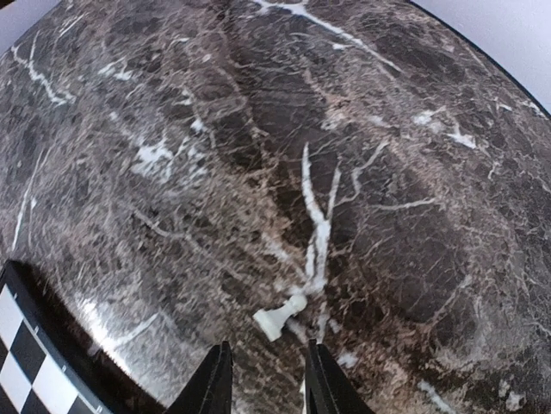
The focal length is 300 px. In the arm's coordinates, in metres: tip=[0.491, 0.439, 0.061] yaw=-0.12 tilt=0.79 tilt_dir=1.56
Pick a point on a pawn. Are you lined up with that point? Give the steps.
Pawn: at (272, 319)
Where the gripper would land if lowered straight down: (278, 344)
Offset right in the image ≈ -0.003 m
Offset up in the image ≈ 0.013 m
Image right, in the arm's axes = (cos(yaw), sin(yaw)) = (cos(-0.12), sin(-0.12)) = (0.993, -0.120)
Image up, in the arm's axes = (-sin(yaw), cos(yaw)) = (0.120, 0.993)
Move = offset right × image right + offset up × image up = -0.003 × (0.993, -0.120) + 0.013 × (0.120, 0.993) = (-0.001, 0.013) m
Goal = tip + move = (0.491, 0.439) + (-0.001, 0.013) = (0.490, 0.452) m
Length of the move = √((-0.001)² + 0.013²) = 0.013 m
Lined up (within 0.02 m)? 0.013 < 0.02, so yes
